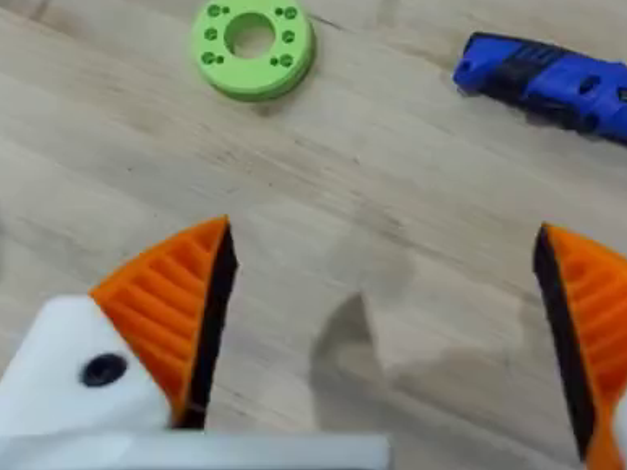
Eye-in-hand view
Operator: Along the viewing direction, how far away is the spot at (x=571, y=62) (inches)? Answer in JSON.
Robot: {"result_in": 15.1}
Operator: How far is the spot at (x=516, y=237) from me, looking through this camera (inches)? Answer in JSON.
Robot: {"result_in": 16.0}
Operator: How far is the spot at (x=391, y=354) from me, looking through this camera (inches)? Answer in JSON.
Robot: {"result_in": 15.9}
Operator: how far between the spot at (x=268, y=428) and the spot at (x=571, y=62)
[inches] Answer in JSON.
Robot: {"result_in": 12.7}
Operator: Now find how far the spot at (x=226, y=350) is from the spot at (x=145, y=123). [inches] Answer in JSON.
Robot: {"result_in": 7.1}
